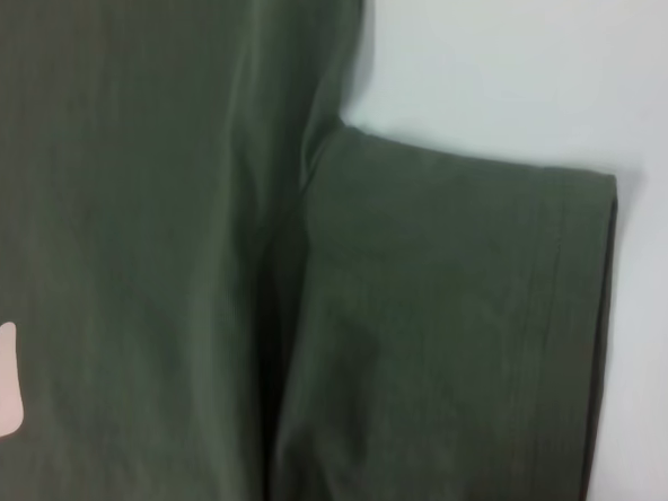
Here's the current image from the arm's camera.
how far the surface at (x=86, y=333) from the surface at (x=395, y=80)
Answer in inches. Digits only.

6.1

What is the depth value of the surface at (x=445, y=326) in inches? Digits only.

8.4

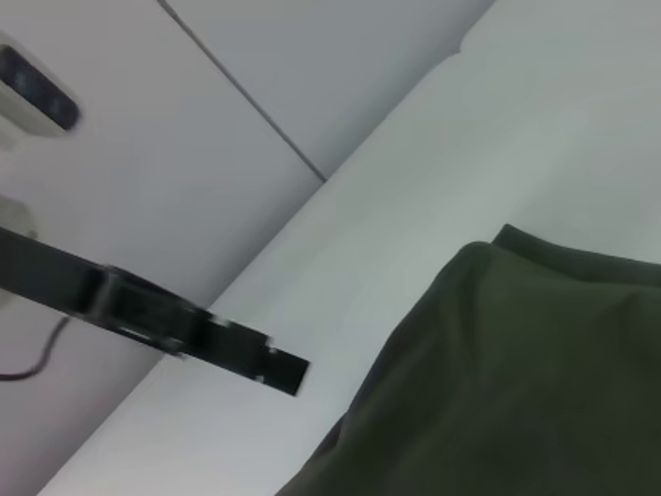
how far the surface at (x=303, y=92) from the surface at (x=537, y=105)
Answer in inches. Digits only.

9.8

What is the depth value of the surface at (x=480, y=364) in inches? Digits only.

17.5

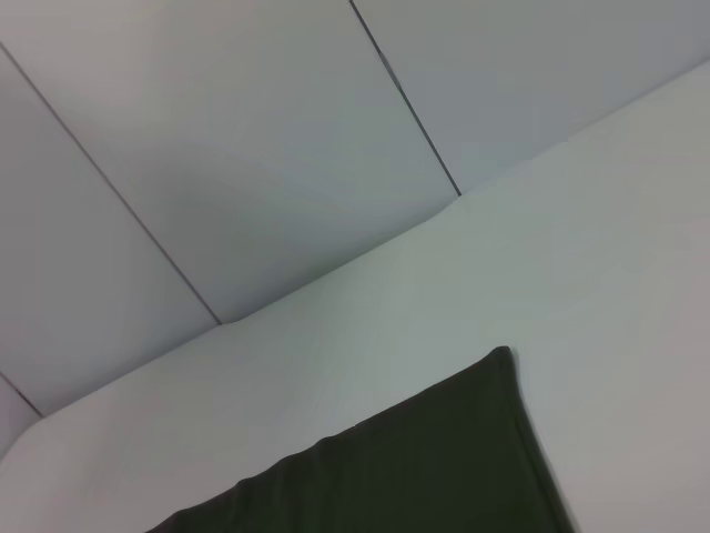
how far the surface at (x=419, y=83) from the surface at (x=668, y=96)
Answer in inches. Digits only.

10.7

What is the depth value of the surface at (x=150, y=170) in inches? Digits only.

33.8

